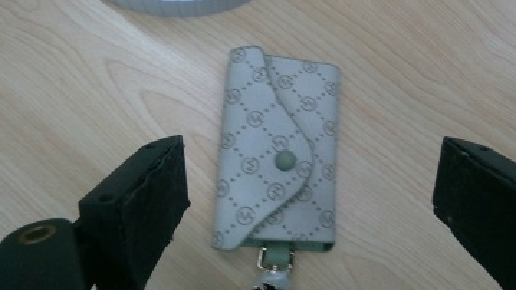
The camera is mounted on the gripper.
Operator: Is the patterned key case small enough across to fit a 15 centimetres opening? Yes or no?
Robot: yes
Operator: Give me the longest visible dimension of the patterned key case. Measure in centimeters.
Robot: 9.9
